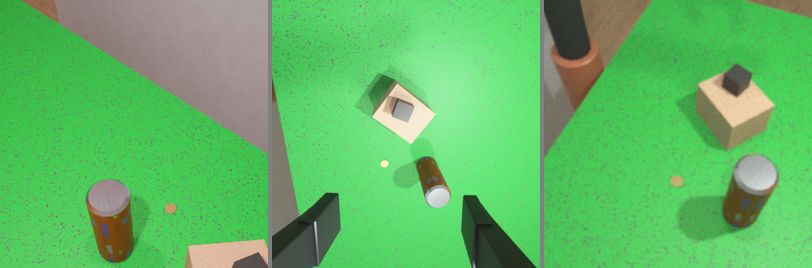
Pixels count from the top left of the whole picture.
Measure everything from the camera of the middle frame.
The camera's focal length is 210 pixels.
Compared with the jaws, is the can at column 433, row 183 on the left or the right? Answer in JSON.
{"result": "right"}

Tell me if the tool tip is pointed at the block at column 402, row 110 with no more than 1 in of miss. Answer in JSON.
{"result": false}

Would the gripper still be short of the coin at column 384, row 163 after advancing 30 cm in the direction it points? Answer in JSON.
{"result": true}

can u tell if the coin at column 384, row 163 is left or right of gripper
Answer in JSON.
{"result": "left"}

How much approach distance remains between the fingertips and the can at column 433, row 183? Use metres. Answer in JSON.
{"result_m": 0.29}

